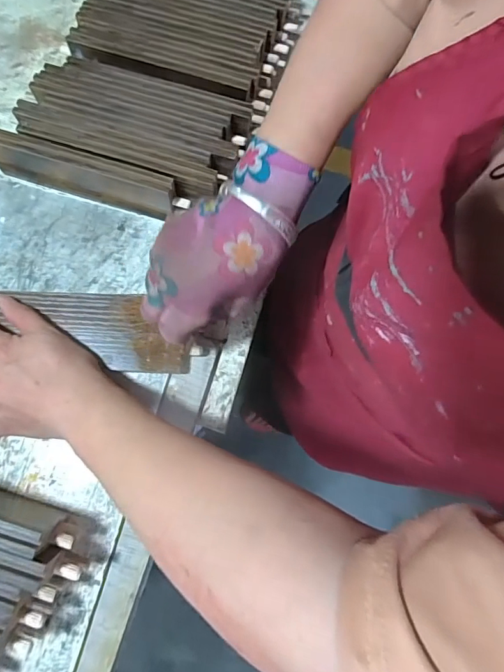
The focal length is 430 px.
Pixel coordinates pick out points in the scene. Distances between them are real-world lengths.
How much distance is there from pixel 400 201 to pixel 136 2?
0.368 metres

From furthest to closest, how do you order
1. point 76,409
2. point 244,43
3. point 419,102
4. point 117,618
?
point 244,43 → point 117,618 → point 76,409 → point 419,102

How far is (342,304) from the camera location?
0.337 meters

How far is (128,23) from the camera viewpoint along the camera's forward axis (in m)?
0.377

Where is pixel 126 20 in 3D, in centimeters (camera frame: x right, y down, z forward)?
(-12.4, -31.2, 37.6)

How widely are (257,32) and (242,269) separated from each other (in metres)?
0.277

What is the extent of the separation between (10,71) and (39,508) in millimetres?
452

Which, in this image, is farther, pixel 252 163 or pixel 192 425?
pixel 192 425

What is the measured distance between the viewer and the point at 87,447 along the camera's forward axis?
11.30 inches

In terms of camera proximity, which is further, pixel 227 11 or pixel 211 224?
pixel 227 11

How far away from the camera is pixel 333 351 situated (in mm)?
413

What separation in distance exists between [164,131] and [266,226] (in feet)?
0.525

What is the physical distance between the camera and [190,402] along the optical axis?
14.56 inches

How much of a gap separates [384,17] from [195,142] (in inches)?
6.71

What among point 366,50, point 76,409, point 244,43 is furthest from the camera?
point 244,43

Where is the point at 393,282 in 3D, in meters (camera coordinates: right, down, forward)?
(0.060, -0.025, 0.190)

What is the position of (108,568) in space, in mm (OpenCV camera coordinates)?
(-109, 170, 341)

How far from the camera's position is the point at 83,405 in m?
0.291

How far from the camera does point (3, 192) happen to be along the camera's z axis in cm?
38.4

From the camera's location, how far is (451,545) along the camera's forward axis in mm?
171

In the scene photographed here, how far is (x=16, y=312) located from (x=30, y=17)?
15.10 inches

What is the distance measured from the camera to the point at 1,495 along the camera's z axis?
0.338m

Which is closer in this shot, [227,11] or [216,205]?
[216,205]
